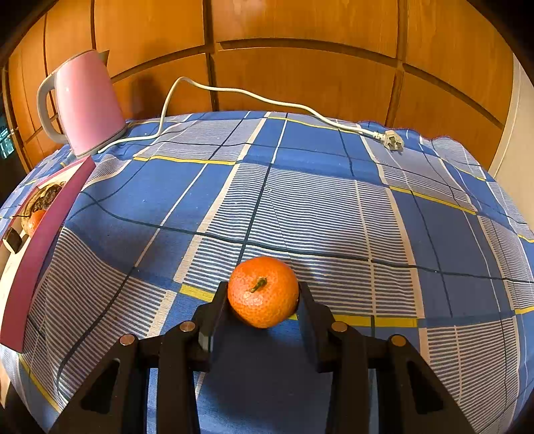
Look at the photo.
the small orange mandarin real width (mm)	36
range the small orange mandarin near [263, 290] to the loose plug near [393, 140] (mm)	311
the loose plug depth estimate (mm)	251
